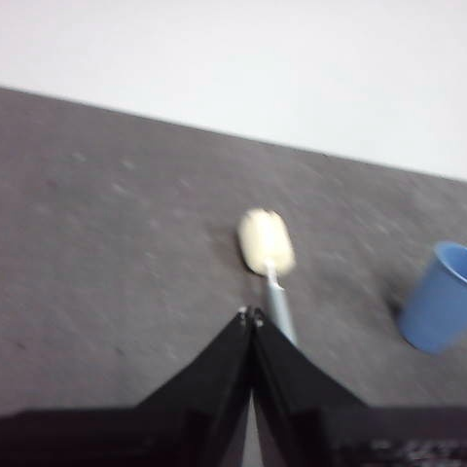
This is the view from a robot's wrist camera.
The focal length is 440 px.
Of two statements, 'the cup is left of the centre' and 'the cup is right of the centre', which is true, the first or the second? Answer in JSON. Answer: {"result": "the second"}
Which side of the cup do I put my fingers on to slide it closer to the gripper, right or left, in the camera view? Answer in JSON. Answer: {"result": "right"}
